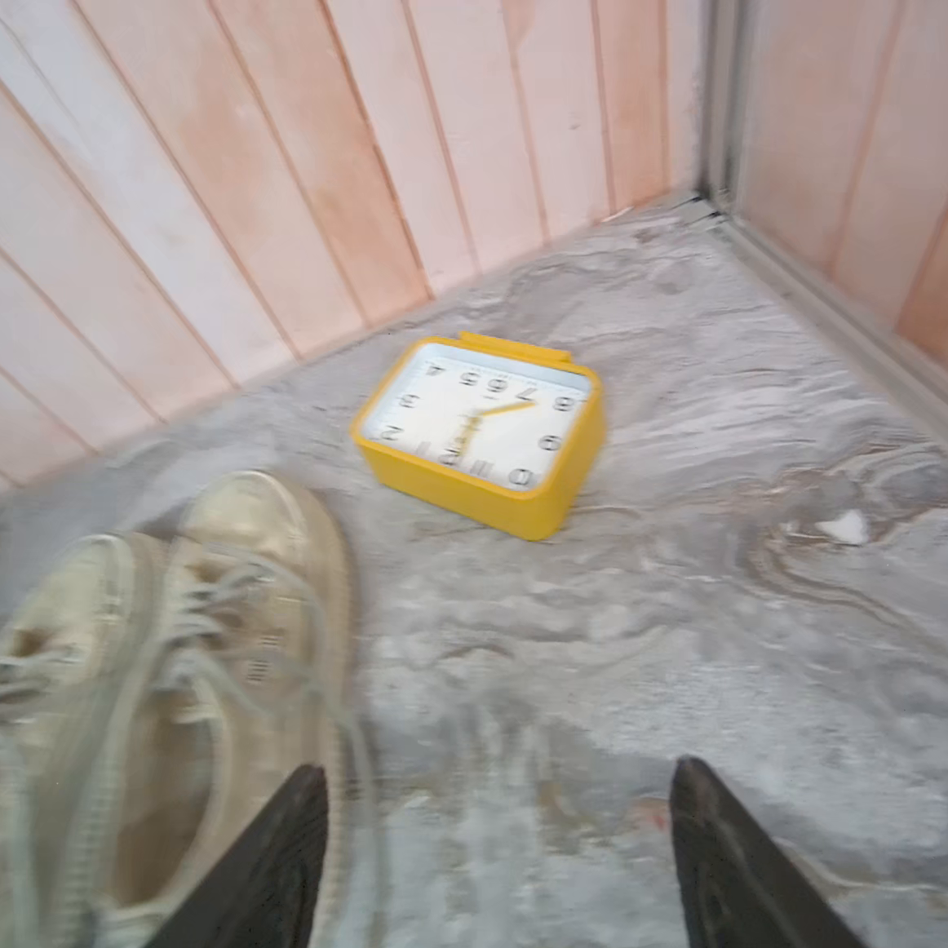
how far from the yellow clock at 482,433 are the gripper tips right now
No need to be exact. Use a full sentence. The yellow clock at 482,433 is located 0.26 m from the end effector's fingertips.
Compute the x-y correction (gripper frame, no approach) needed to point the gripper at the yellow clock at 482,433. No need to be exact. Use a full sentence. The sideways and vertical offset from the gripper's axis to the yellow clock at 482,433 is 0.02 m to the left and 0.04 m down.
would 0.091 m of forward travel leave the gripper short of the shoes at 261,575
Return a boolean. true
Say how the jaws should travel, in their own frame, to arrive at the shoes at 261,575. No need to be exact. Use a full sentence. The hand-frame displacement from the fingertips to the shoes at 261,575 is 0.14 m to the left, 0.10 m down and 0.20 m forward.
